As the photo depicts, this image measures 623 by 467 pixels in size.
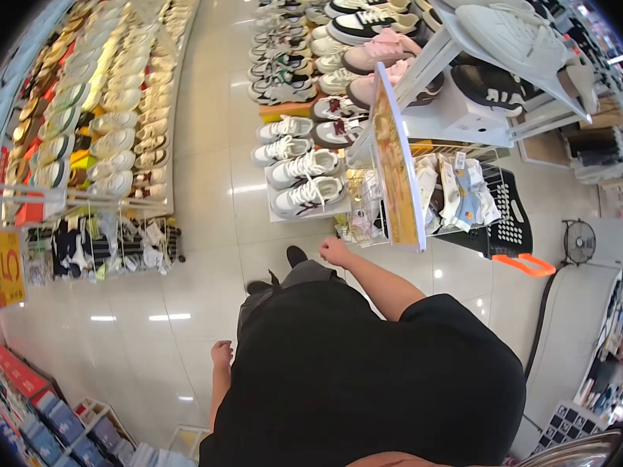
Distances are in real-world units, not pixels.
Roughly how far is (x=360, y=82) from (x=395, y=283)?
0.436 metres

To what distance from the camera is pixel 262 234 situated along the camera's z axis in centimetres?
141.0

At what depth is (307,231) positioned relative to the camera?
1.399 metres

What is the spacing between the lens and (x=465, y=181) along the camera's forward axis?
2.193 feet

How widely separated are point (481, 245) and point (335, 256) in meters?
0.718

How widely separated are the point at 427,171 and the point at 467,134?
0.190 metres

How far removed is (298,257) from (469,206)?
101.5 centimetres

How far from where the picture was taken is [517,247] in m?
0.960

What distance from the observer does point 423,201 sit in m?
0.654

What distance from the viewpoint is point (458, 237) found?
2.813 feet

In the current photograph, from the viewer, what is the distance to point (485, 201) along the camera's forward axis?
67.3 cm

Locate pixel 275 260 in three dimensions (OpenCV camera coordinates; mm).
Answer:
(-220, 166, 1449)

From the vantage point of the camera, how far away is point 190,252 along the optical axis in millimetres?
1552

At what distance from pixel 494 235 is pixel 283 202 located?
4.128ft

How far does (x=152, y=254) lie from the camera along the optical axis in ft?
3.456

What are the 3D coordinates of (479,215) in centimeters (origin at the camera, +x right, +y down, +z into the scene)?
(59.3, -7.4, 68.9)

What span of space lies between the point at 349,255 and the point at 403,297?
190mm

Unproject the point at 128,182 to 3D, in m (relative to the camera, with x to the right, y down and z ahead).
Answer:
(-0.785, -0.234, 0.788)
